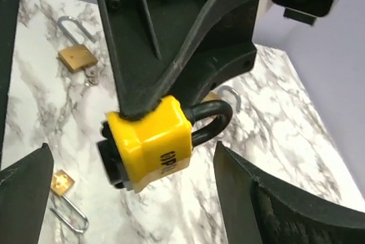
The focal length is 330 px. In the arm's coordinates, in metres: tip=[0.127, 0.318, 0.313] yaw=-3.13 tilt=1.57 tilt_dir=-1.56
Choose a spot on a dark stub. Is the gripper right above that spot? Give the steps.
Dark stub: at (112, 160)
Going straight down, the gripper lands at: (132, 156)
Offset right in the image ≈ -0.007 m
Offset up in the image ≈ -0.001 m
Image right, in the arm's axes = (cos(yaw), sin(yaw)) = (cos(-3.13), sin(-3.13)) = (-1.000, -0.012)
Image up, in the arm's axes = (-sin(yaw), cos(yaw)) = (0.012, -1.000)
Move = offset right × image right + offset up × image up = -0.007 × (-1.000, -0.012) + (-0.001) × (0.012, -1.000) = (0.007, 0.001) m
Goal = tip + move = (0.127, 0.318) + (0.007, 0.001) = (0.134, 0.319) m
Length of the move = √(0.007² + 0.001²) = 0.007 m
Lined up (within 0.02 m)? 0.007 < 0.02, so yes
